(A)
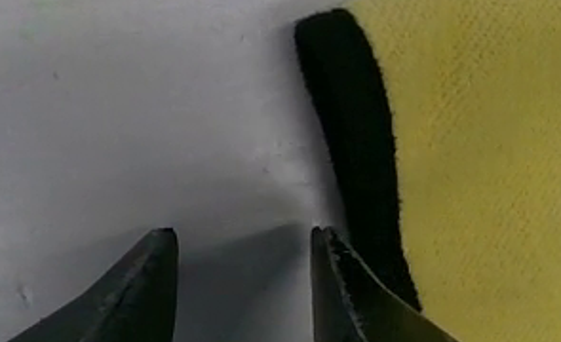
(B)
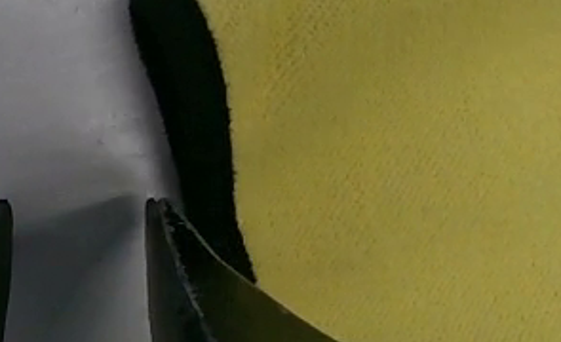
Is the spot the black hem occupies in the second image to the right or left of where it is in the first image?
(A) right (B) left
B
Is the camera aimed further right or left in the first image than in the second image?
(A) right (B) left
B
